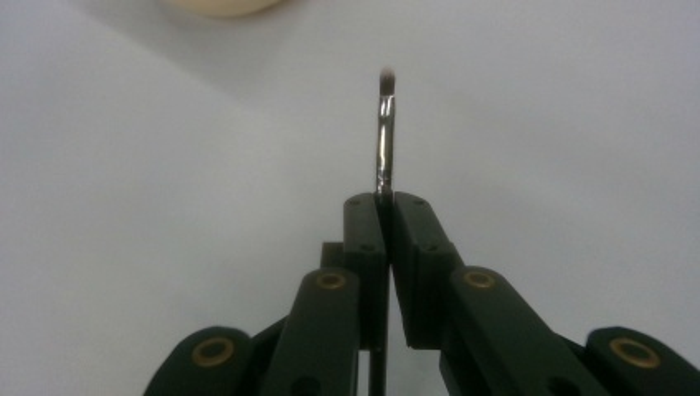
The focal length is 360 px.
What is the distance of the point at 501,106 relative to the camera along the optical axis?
16.1cm

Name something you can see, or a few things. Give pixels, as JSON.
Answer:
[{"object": "brush", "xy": [383, 134]}]

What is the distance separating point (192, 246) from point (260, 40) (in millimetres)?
102

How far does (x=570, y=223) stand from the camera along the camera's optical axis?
5.97 inches

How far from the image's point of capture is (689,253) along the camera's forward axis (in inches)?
5.80

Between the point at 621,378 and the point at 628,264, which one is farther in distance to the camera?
the point at 628,264

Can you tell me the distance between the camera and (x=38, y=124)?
16.9 cm

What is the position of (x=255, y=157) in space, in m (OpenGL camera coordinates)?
(-0.042, 0.019, -0.162)

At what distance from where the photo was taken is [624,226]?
5.92 inches

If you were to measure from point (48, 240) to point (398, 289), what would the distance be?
163mm

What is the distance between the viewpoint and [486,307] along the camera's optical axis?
6.2 centimetres

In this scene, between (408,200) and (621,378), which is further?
(408,200)

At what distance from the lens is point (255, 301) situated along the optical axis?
0.152 metres

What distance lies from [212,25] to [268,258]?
0.116 metres

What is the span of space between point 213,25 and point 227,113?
1.81 inches

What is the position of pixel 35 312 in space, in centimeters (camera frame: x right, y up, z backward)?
(-13.6, -4.9, -15.5)

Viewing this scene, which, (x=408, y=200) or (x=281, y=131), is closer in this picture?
(x=408, y=200)

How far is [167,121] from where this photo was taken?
0.167 m
